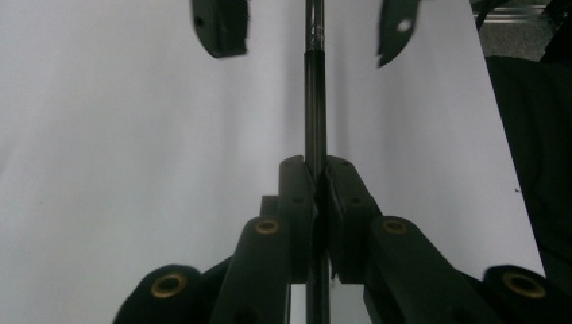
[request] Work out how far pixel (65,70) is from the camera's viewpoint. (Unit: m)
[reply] Looks like 0.211 metres.
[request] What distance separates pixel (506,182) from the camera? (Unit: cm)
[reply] Pixel (506,182) sits about 16.6 centimetres away.
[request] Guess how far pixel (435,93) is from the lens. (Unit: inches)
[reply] It's 7.6 inches away.
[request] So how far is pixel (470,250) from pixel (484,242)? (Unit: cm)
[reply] Around 1.0 centimetres, point to point.
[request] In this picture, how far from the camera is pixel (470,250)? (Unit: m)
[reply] Pixel (470,250) sits about 0.150 metres away.
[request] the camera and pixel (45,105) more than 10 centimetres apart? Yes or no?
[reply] yes
